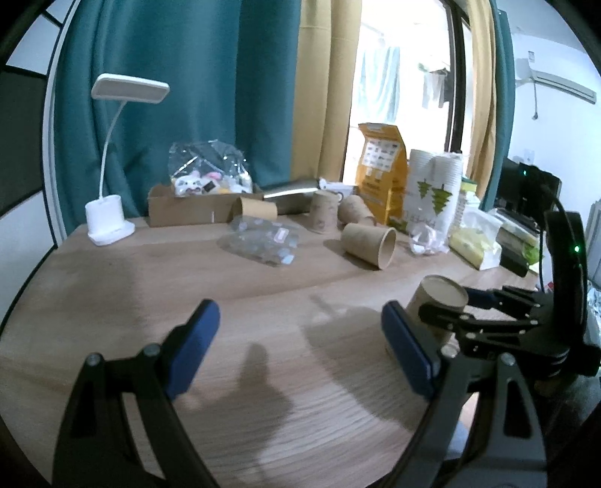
A tool is carried from the white desk lamp at (107, 224) straight over to the brown paper cup at (372, 244). Does it head right or left in the picture?
right
From the viewpoint of someone looking back toward the camera, is the cardboard box at (168, 209) on their right or left?
right
As a diptych made by cutting this image in two, which panel shows the white desk lamp at (107, 224), right or left?
left
